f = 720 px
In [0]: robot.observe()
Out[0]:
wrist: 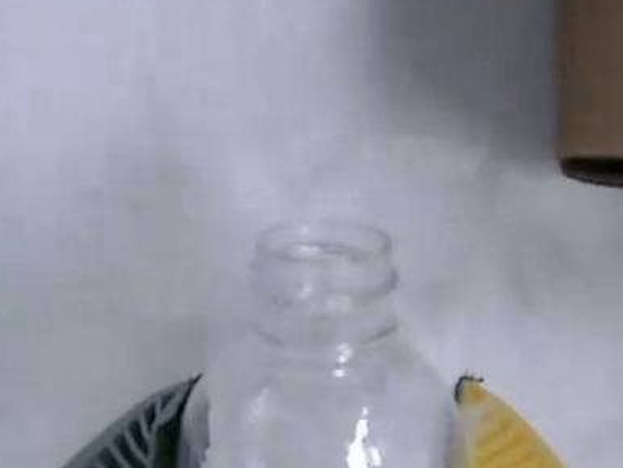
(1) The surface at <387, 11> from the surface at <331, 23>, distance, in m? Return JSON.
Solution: {"result_m": 0.012}
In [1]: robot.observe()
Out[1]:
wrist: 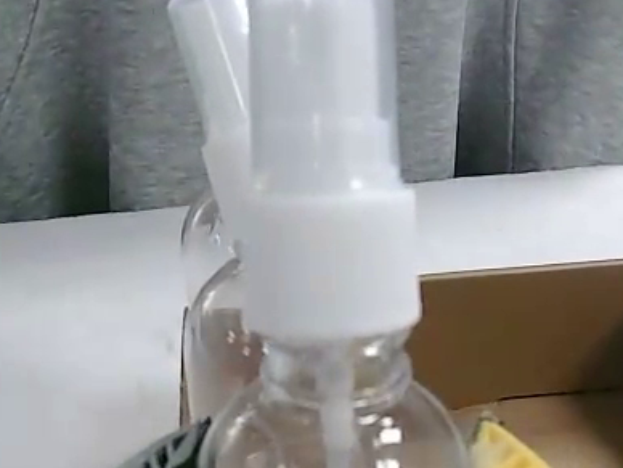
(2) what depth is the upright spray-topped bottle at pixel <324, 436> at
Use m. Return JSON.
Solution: {"result_m": 0.097}
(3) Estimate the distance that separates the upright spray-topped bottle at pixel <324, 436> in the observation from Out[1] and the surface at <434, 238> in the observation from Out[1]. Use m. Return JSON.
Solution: {"result_m": 0.286}
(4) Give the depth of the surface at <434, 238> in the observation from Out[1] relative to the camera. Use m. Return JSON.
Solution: {"result_m": 0.375}
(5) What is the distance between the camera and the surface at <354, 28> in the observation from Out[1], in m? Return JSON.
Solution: {"result_m": 0.094}
